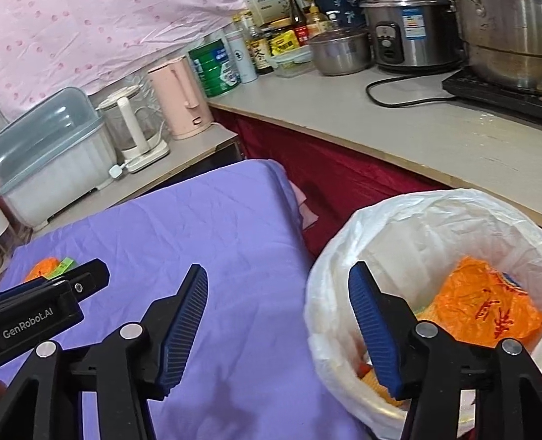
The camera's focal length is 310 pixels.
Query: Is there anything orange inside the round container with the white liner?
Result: Yes, there is crumpled orange material inside it.
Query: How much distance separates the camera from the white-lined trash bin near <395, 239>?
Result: approximately 336 mm
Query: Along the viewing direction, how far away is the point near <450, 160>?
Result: approximately 353 mm
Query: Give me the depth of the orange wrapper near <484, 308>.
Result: approximately 259 mm
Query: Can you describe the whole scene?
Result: Black gripper parts reach in from the bottom and left over a purple-covered surface, with a white-lined bin on the right holding orange material. Behind them is a counter with metal pots or cookers, bottles and containers, and a pale pink pitcher stands near its left end. A pink patterned cloth hangs at the upper left.
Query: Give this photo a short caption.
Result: Robot grippers near a purple-covered table and kitchen counter
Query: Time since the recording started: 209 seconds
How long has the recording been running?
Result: 209 seconds
